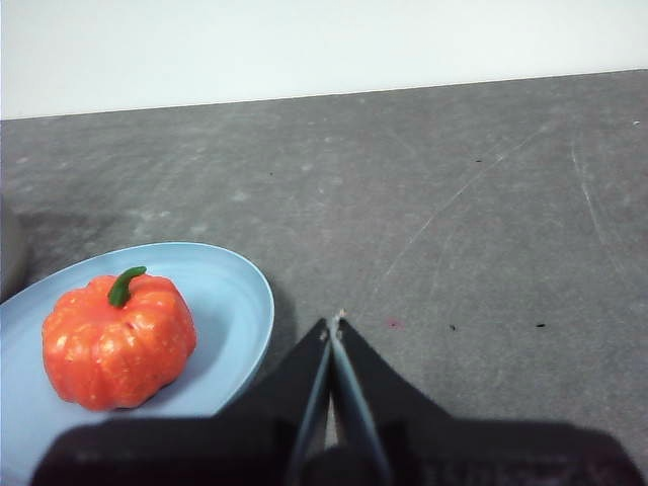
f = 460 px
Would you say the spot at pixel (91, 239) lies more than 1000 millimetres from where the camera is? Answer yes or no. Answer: No.
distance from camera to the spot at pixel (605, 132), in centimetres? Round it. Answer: 51 centimetres.
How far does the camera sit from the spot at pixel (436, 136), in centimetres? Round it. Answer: 55 centimetres.
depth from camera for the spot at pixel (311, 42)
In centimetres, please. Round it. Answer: 70 centimetres.
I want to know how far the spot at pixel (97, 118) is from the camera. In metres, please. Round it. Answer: 0.76 metres.
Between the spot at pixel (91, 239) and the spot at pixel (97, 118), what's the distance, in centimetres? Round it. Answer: 42 centimetres.
